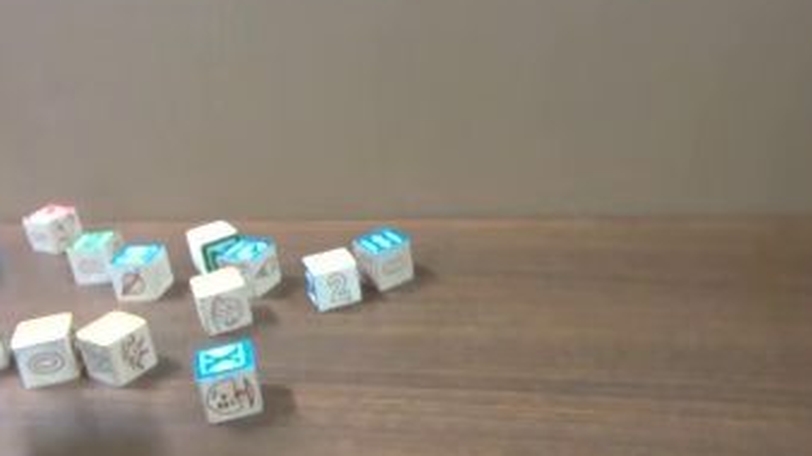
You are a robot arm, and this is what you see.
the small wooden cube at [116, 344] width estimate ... 3.9 cm
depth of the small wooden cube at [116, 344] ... 44.7 cm
